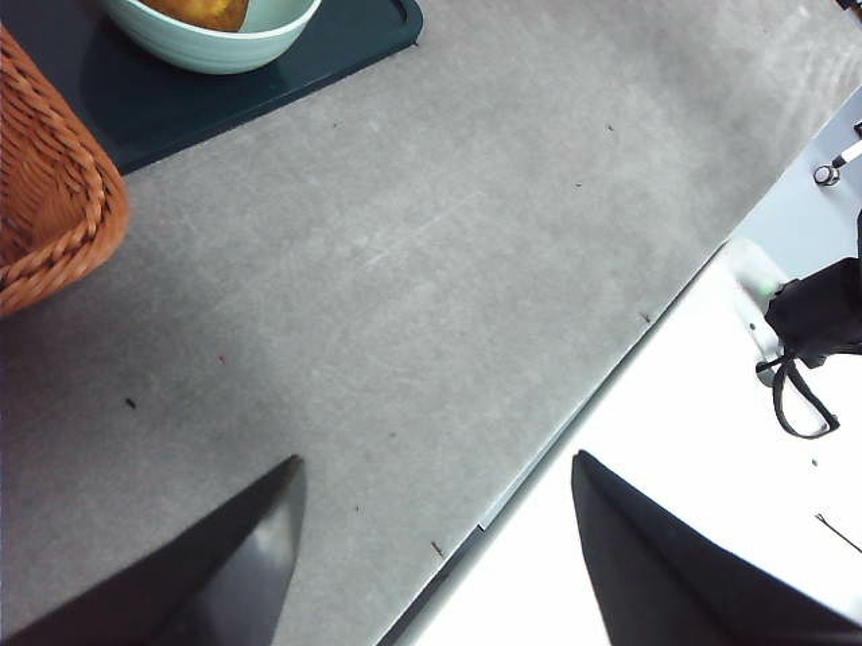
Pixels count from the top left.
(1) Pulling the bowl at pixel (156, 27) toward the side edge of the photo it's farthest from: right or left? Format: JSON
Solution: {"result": "right"}
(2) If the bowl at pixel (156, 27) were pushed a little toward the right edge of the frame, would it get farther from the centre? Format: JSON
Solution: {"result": "no"}
